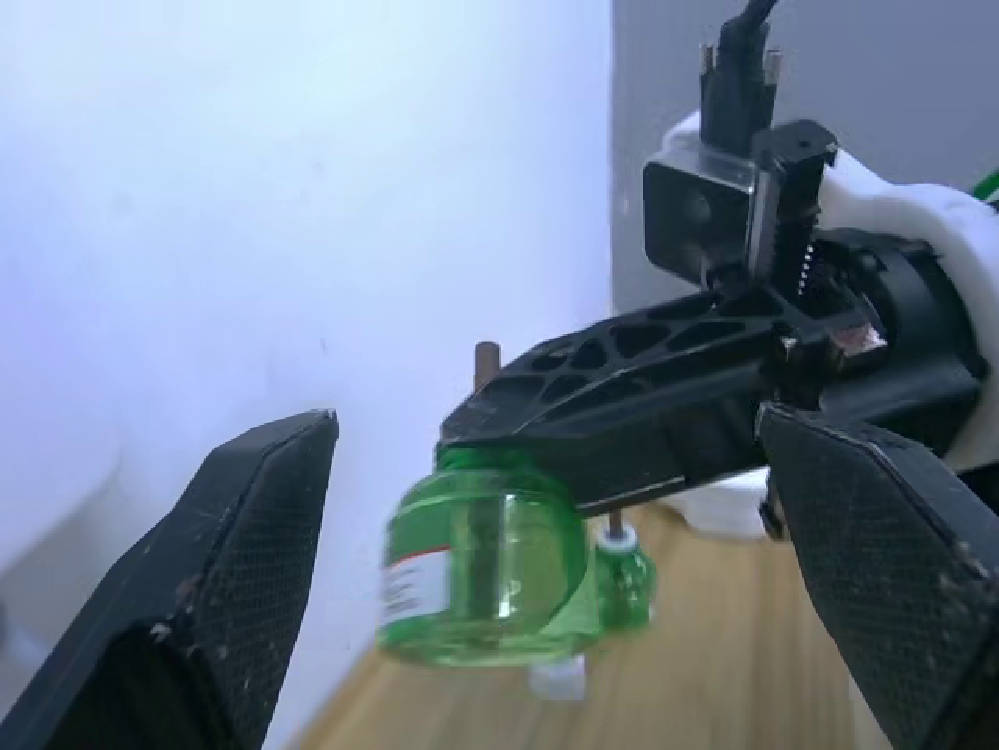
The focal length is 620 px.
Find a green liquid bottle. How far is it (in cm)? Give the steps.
Position in the image: (511, 610)
Edges: (490, 450), (490, 664)
Apparent span = 664 - 450 = 214 px
Real span ≈ 3.6 cm
Depth = focal length × real span / apparent span = 620 × 3.6 / 214 = 10.4 cm
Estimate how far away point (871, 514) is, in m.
0.072
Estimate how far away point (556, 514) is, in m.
0.106
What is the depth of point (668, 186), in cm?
15.0
